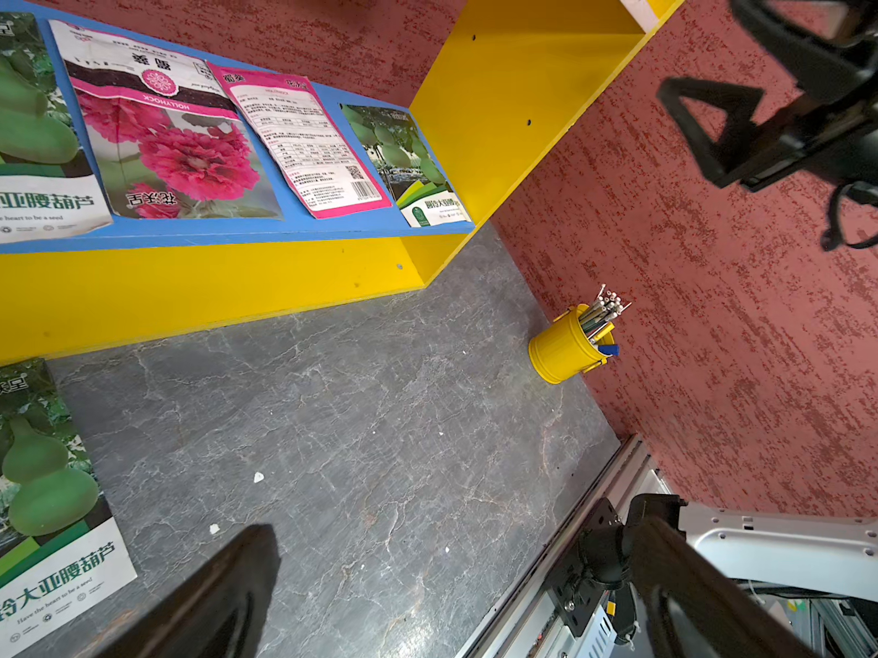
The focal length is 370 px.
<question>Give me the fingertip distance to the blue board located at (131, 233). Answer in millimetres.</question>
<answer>about 274 millimetres</answer>
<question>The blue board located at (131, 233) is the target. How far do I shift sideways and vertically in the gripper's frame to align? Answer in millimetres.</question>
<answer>207 millimetres left, 31 millimetres up</answer>
